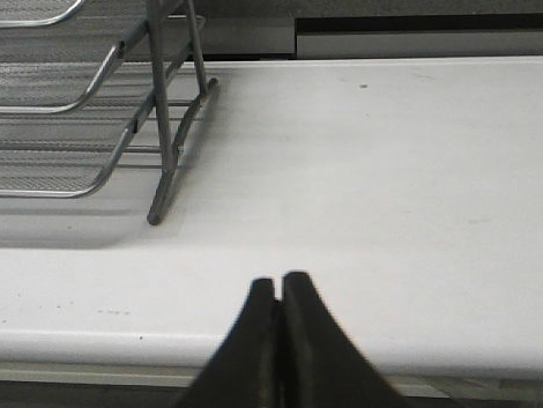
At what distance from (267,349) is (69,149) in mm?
487

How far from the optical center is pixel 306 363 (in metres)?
0.08

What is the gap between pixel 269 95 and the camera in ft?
2.09

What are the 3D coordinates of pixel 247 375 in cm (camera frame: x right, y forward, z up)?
(-0.3, 7.9, -2.3)

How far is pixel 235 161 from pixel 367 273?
0.19 meters

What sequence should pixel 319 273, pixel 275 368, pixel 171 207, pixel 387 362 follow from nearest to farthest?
1. pixel 275 368
2. pixel 387 362
3. pixel 319 273
4. pixel 171 207

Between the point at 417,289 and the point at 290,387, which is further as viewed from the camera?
the point at 417,289

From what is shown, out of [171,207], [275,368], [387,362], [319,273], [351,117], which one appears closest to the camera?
[275,368]

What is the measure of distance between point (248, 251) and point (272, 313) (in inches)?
12.56

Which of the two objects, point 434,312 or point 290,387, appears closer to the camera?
point 290,387

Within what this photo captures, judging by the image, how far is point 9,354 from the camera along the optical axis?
35.8 cm

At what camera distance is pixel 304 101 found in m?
0.62

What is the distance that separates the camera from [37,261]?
413mm

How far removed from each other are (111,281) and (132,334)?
0.05m

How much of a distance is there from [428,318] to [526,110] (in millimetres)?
331

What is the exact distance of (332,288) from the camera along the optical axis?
0.38 metres

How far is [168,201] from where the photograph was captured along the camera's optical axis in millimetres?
471

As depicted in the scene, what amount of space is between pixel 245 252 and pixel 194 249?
38mm

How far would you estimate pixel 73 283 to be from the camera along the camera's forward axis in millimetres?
393

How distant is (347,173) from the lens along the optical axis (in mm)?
498

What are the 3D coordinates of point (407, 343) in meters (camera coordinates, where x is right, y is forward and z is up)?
(0.079, 0.340, -0.081)

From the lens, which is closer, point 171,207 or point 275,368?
point 275,368

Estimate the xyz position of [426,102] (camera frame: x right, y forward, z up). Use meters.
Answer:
(0.168, 0.610, 0.110)
